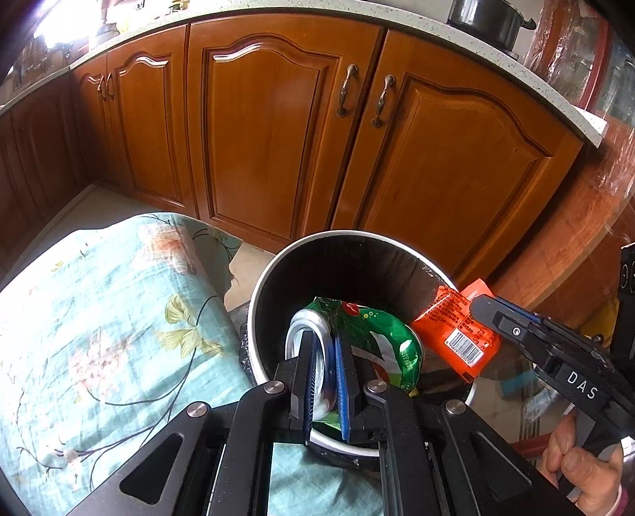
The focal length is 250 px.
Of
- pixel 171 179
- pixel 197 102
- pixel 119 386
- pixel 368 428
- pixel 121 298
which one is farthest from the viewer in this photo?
pixel 171 179

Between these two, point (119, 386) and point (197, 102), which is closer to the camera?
point (119, 386)

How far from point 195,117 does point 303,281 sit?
53.1 cm

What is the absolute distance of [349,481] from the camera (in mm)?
139

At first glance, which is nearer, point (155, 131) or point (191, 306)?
point (191, 306)

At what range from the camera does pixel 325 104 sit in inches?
16.60

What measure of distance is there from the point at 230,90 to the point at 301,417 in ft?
1.921

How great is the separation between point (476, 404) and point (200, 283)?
0.952 meters

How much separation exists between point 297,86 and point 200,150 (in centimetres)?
32.1

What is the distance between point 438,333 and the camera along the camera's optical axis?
187 mm

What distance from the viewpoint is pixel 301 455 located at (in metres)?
0.143

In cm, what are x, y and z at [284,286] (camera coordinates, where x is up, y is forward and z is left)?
(-2.6, 23.5, 3.0)

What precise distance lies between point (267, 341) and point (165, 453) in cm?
14.1

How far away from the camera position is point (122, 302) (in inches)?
7.04

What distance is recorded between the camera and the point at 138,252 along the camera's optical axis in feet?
0.715

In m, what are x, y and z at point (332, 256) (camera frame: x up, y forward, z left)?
(0.002, 0.273, -0.016)

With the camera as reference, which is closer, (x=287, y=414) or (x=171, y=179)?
(x=287, y=414)

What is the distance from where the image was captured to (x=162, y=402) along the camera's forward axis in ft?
0.439

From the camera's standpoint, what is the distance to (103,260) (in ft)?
0.664

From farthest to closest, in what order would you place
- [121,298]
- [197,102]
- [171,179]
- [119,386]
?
[171,179], [197,102], [121,298], [119,386]

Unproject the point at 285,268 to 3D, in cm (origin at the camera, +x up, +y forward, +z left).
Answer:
(-0.9, 23.5, 3.0)

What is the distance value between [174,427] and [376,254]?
0.253m

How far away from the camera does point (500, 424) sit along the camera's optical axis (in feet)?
2.044
